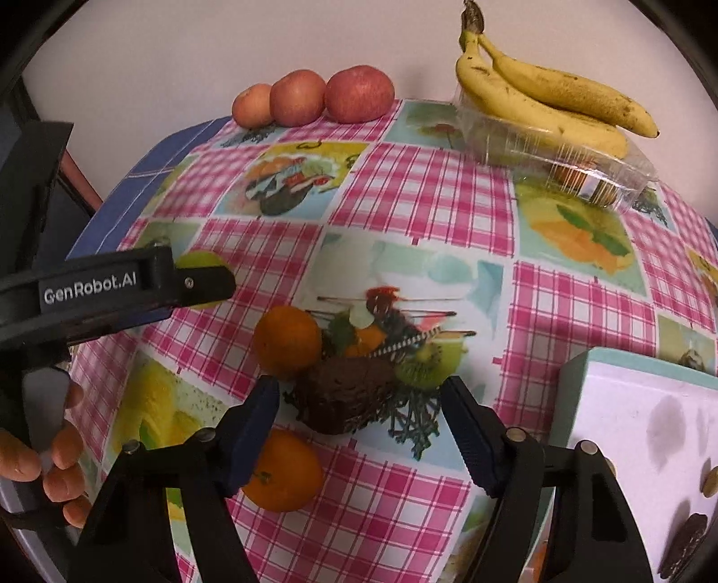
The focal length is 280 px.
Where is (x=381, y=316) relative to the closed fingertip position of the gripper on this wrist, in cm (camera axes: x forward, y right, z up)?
(1.8, 1.2, 3.2)

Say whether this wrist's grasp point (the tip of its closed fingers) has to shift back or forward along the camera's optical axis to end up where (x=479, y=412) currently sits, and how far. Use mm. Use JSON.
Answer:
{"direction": "back", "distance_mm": 50}

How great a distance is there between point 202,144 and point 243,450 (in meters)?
0.436

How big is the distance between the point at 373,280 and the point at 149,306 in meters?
0.116

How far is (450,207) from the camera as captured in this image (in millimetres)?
168

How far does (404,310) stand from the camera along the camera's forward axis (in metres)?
0.146

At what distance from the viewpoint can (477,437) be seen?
7.1cm

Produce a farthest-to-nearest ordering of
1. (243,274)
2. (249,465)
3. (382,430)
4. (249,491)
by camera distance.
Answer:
(243,274), (382,430), (249,491), (249,465)

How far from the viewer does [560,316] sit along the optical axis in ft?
0.406

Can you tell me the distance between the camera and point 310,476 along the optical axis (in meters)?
0.094

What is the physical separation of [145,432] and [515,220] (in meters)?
0.293

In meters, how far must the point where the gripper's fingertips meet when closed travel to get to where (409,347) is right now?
0.031

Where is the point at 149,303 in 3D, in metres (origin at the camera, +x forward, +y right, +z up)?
(0.071, -0.068, 0.002)

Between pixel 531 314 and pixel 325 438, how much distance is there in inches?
4.98

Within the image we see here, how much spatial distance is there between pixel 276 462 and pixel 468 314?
0.381 feet

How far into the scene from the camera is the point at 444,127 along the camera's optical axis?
0.763ft

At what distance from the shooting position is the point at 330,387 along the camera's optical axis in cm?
11.0

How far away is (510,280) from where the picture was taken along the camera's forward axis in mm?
139

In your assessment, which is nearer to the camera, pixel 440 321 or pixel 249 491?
pixel 249 491

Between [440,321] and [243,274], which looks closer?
[440,321]

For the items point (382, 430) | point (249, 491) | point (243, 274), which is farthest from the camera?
point (243, 274)

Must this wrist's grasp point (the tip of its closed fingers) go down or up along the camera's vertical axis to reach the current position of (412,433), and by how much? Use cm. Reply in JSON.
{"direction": "down", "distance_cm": 2.2}

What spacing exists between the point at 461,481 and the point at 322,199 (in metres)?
0.199

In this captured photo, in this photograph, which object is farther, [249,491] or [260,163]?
[260,163]

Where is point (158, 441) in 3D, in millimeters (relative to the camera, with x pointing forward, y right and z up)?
(131, -132, -88)

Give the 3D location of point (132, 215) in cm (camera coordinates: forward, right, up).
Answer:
(27.3, -31.5, 13.0)

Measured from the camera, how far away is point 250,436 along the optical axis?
0.243 ft
